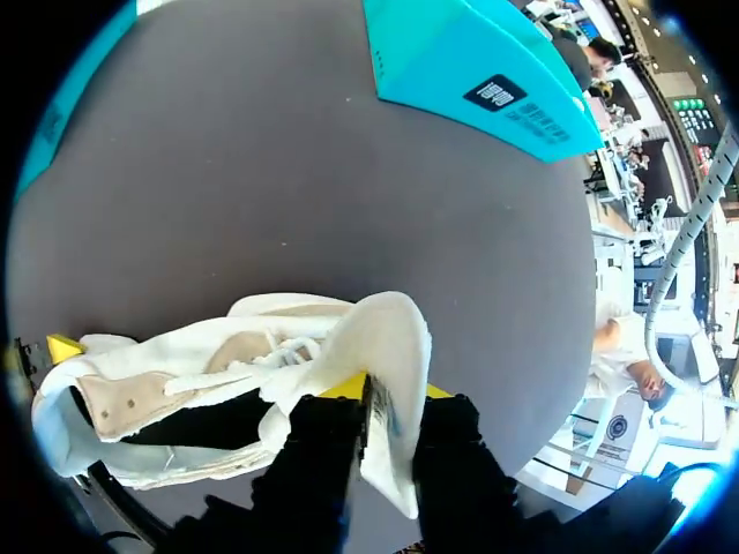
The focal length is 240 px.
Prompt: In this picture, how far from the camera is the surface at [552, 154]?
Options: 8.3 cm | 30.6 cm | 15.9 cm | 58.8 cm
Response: 30.6 cm

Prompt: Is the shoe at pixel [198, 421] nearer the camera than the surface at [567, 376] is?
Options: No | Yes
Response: Yes

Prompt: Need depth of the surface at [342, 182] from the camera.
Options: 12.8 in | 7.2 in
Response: 7.2 in

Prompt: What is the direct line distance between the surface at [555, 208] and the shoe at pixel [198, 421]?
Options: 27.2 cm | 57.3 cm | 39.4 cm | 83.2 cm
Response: 57.3 cm

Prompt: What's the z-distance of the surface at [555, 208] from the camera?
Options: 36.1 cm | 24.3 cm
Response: 36.1 cm

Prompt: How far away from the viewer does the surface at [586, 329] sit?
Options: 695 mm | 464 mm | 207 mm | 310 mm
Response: 464 mm

